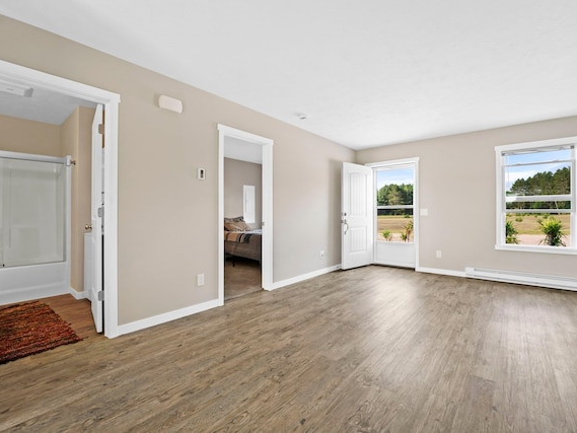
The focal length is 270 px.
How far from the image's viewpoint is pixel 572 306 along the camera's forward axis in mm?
3322

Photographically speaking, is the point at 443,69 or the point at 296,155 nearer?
the point at 443,69

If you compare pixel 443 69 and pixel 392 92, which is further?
pixel 392 92

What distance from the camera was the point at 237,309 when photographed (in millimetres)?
3201

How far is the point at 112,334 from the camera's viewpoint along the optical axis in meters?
2.47

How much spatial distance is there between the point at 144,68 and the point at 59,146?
2.71m

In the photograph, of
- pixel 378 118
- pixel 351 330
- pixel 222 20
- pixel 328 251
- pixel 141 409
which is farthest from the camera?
pixel 328 251

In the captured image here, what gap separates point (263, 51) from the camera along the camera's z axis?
247cm

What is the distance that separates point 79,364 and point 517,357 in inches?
132

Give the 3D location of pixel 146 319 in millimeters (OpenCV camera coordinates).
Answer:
(-1393, 1016, 2703)

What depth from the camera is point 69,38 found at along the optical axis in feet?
7.38

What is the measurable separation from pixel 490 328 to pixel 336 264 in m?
2.92

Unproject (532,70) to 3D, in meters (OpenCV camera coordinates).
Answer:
(2.45, -1.46, 2.75)

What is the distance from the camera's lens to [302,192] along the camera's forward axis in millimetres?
4659

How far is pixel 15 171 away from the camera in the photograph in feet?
13.1

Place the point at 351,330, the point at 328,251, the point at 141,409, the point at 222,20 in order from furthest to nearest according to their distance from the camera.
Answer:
the point at 328,251 → the point at 351,330 → the point at 222,20 → the point at 141,409

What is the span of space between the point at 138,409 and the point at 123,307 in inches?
48.1

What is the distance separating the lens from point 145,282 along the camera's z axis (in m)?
2.71

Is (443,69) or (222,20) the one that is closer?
(222,20)

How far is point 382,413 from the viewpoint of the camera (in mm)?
1548

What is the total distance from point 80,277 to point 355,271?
4.41 meters

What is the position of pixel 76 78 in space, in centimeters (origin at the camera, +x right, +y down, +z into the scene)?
(-177, -115, 230)

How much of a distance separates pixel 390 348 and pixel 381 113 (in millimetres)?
3078
